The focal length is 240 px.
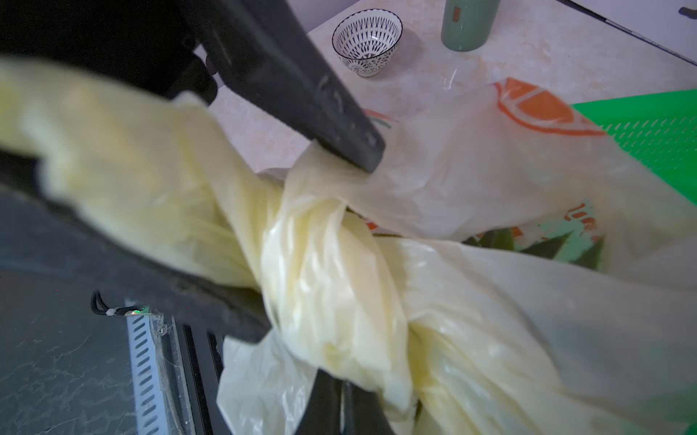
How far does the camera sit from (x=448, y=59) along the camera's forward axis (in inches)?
16.57

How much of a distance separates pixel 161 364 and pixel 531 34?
2.377 feet

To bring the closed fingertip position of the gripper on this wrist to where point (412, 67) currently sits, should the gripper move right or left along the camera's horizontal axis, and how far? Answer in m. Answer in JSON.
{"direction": "right", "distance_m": 0.128}

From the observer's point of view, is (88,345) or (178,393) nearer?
(178,393)

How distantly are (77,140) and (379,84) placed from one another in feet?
1.467

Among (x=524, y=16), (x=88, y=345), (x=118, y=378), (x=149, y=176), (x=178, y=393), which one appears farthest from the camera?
(x=524, y=16)

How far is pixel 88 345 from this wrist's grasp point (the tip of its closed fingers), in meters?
0.459

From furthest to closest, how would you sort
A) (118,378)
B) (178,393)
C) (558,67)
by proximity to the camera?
(558,67), (118,378), (178,393)

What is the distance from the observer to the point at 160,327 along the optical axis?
0.334 metres

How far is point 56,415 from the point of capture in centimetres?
32.0

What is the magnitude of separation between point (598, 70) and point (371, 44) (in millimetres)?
347

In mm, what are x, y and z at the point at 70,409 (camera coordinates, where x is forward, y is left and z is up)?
(320, 353, -246)

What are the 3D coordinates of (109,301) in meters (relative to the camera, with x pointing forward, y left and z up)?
(0.366, 0.346, -0.131)

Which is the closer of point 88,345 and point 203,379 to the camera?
point 203,379

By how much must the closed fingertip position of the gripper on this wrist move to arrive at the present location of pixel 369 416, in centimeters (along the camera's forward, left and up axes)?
(-3.7, -0.7, 0.4)

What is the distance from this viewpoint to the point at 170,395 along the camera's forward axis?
0.301 m

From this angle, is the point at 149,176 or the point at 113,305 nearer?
the point at 149,176

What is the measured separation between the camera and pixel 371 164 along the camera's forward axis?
0.260 ft

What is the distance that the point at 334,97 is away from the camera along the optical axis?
64 mm

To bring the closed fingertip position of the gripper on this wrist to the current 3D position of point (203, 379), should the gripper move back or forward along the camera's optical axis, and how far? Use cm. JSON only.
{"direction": "forward", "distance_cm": 20.8}

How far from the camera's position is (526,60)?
389mm

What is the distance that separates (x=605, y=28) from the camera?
38.4cm

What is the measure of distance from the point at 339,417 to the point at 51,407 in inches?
19.99

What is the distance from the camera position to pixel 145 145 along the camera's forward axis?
1.92 inches

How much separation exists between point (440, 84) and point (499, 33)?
0.144 m

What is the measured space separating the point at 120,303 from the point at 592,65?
77.9 centimetres

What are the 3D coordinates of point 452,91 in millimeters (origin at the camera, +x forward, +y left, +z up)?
(394, -181, 177)
